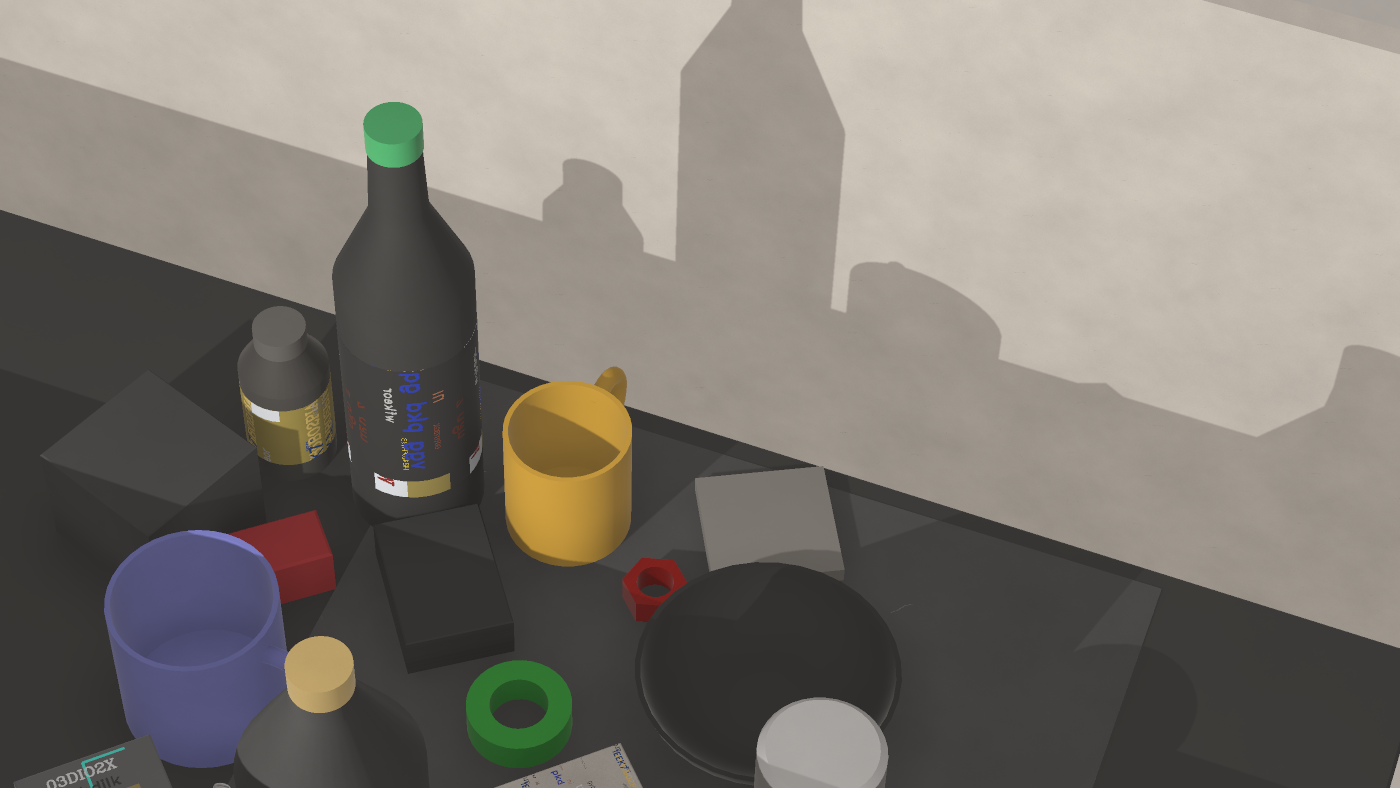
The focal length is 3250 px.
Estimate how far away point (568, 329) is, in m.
2.31
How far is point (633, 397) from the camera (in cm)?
234.1
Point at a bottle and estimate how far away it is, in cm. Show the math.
Location: (407, 338)
Edge pixels: (336, 317), (475, 305)
Span in pixels = sqrt((475 - 336)^2 + (317 - 305)^2) = 140 px
Physical span ≈ 7.4 cm
Depth = focal length * physical span / span in pixels = 3250 * 7.4 / 140 = 171.8 cm
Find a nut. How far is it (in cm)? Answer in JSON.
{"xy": [648, 577], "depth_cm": 182.8}
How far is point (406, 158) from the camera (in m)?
1.64
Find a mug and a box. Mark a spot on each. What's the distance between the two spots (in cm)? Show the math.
Mug: pixel (569, 447), depth ≈ 186.8 cm
Box: pixel (150, 474), depth ≈ 178.6 cm
Offset in the image plane ≈ 22.8 cm
Depth offset = 186.8 - 178.6 = 8.2 cm
Straight-line distance = sqrt(offset in the image plane^2 + depth offset^2) = sqrt(22.8^2 + 8.2^2) = 24.2 cm
